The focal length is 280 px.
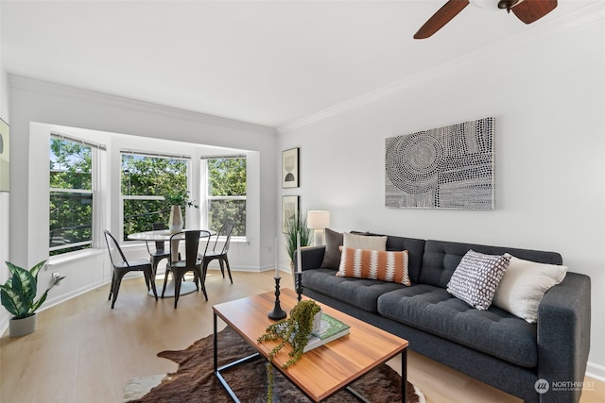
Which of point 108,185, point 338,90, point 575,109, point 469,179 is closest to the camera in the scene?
point 575,109

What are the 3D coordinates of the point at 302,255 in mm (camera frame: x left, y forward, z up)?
(-5, 3203, -619)

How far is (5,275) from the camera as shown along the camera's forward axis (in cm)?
272

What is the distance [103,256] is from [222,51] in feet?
11.3

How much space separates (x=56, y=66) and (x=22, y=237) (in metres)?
1.80

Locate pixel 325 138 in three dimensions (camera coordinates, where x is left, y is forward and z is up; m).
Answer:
(-0.34, 4.14, 0.94)

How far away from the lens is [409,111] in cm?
306

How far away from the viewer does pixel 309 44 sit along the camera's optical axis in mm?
2377

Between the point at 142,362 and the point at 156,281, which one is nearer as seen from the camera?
the point at 142,362

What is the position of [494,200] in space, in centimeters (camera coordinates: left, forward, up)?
(-167, 241, 1)

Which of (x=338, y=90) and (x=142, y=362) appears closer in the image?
(x=142, y=362)

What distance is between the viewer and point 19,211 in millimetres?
2936

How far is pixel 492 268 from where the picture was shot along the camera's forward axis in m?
1.96

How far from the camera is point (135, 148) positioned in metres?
4.54

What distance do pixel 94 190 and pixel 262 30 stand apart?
3504mm

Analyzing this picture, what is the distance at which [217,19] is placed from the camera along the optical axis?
6.69ft

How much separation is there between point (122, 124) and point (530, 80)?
14.3 feet

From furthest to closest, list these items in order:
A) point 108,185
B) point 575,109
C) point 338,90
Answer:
1. point 108,185
2. point 338,90
3. point 575,109

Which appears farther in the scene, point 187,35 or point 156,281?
point 156,281

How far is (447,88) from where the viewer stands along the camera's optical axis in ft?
9.04

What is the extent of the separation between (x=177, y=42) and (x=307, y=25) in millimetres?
1101

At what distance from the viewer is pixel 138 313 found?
3059 mm

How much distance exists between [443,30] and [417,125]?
3.20 ft
